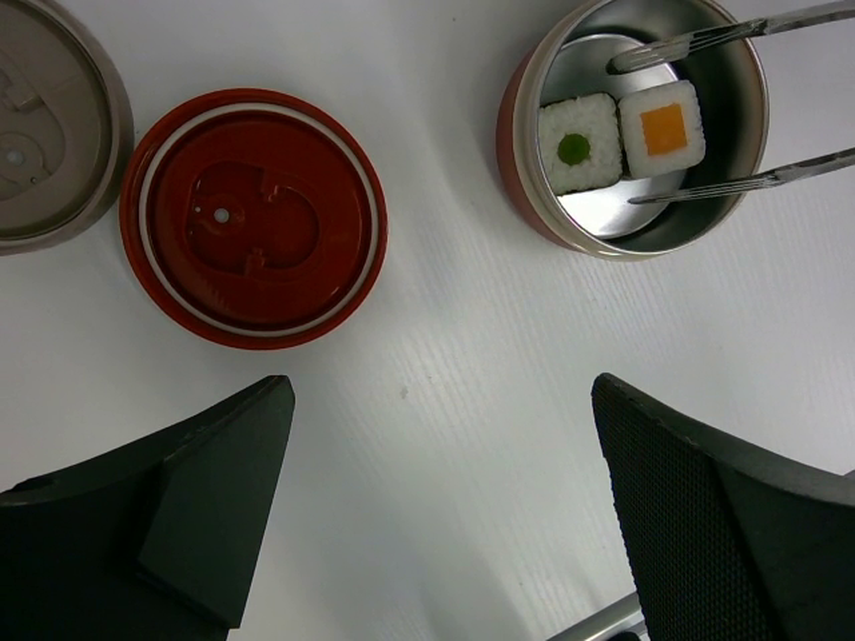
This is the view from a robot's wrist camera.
Check whether the red lid sits less than 30 cm away from the jaw tips.
yes
Which direction, left or right, aligns the end effector with the sushi near [577, 130]?
right
In the approach direction, what's the distance between the fingertips and the sushi near [577, 130]?
13.4 cm
